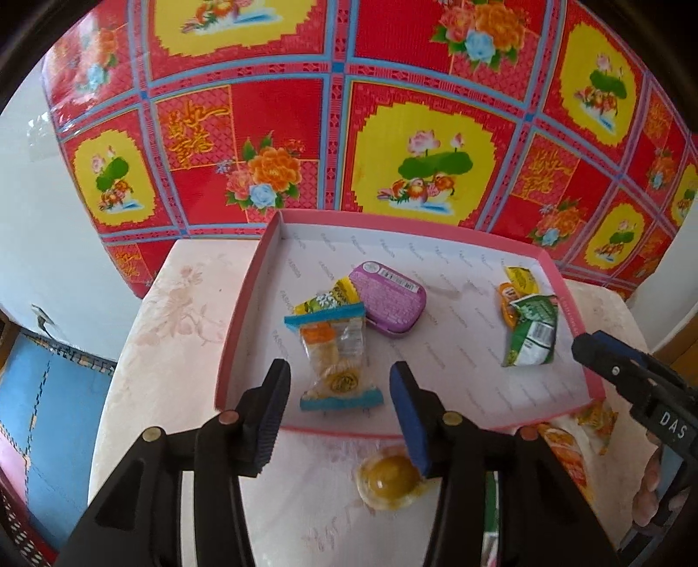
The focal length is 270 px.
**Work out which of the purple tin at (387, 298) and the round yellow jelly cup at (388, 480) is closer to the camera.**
round yellow jelly cup

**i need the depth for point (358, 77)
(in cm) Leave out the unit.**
12.9

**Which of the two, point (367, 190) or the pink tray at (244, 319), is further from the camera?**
point (367, 190)

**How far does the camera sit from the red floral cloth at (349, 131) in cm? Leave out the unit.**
16.1

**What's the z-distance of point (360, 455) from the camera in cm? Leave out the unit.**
13.2

